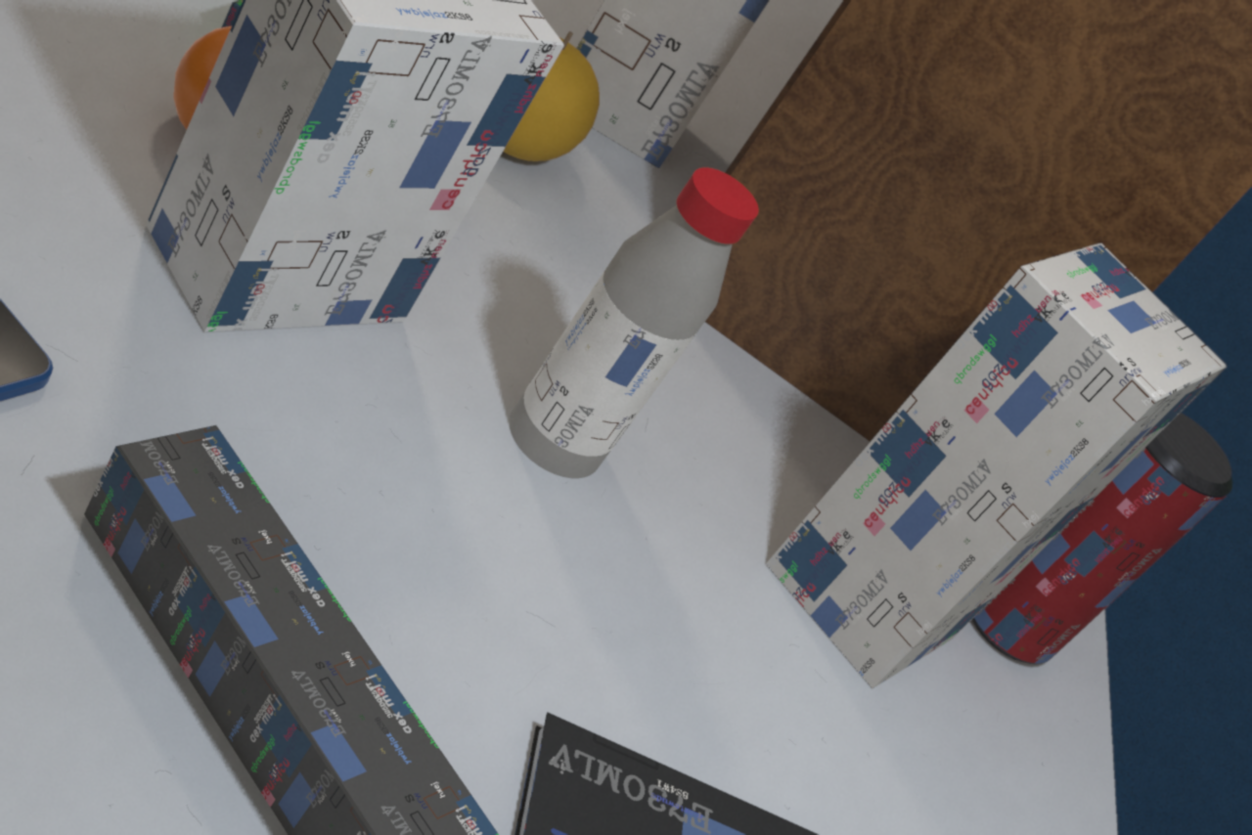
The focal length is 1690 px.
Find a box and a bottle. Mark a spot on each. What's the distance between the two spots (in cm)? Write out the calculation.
Box: pixel (992, 458), depth ≈ 67.5 cm
Bottle: pixel (632, 328), depth ≈ 67.8 cm
Difference across the image ≈ 15.3 cm
Depth difference = 67.8 − 67.5 = 0.3 cm
Total distance = √(difference across the image² + depth difference²) = √(15.3² + 0.3²) = 15.3 cm
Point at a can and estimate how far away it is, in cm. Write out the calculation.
Position in the image: (1108, 544)
Edge pixels: (1003, 652), (1215, 442)
Span in the image = √((1215 − 1003)² + (652 − 442)²) = 298 px
Real span ≈ 13.8 cm
Depth = focal length × real span / span in the image = 1690 × 13.8 / 298 = 78.3 cm
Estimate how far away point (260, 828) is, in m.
0.536
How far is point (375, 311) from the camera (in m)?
0.731
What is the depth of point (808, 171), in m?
0.815
